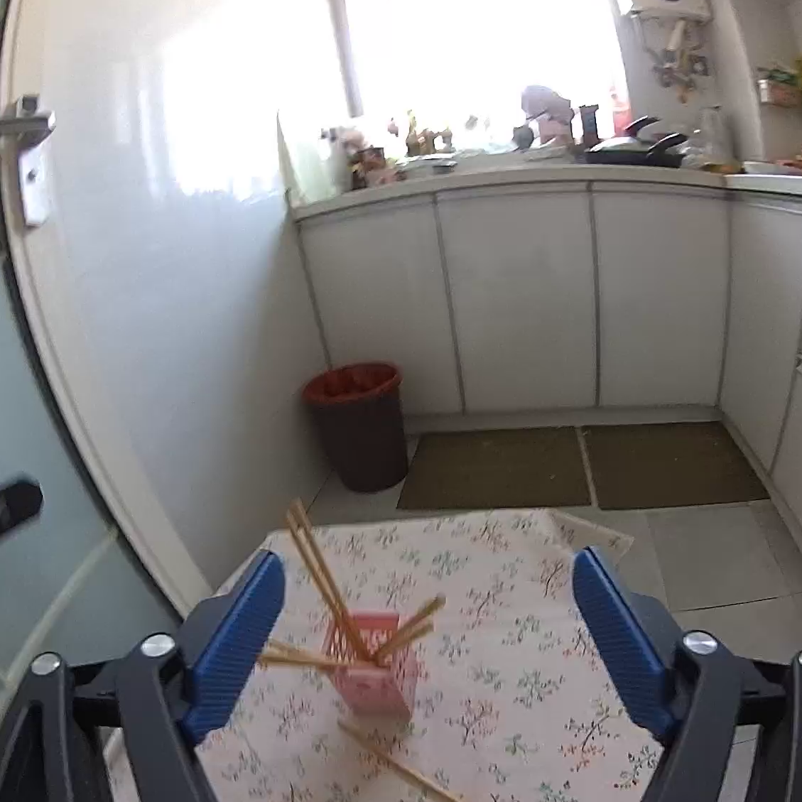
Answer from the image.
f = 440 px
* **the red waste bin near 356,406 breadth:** 228 mm
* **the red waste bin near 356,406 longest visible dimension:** 367 mm
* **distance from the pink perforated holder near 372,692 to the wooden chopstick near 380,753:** 73 mm
